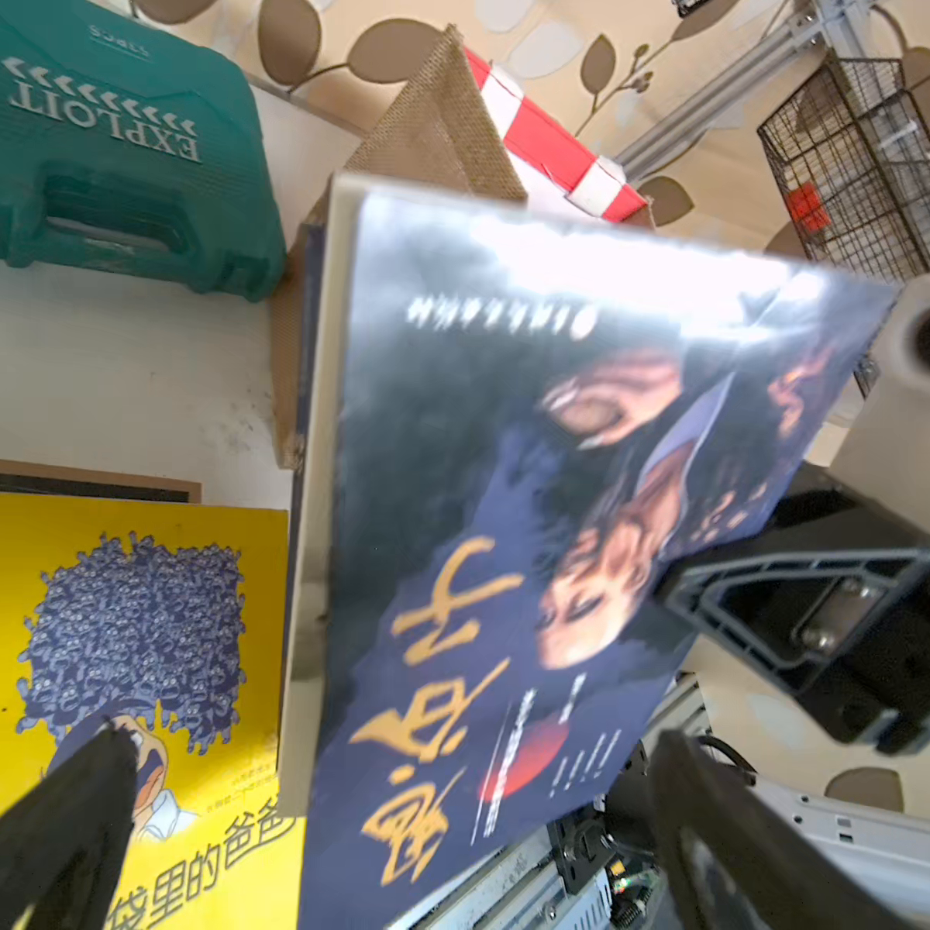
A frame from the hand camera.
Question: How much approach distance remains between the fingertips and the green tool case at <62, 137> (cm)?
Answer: 31.7 centimetres

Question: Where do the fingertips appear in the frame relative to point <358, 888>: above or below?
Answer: Above

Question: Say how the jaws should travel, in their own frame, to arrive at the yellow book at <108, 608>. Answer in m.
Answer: Left: 0.117 metres, down: 0.058 metres, forward: 0.102 metres

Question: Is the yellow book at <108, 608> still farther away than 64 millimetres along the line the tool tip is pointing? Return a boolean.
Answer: True

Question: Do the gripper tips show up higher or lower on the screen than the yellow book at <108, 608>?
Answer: Lower

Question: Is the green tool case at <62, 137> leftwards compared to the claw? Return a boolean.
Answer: True

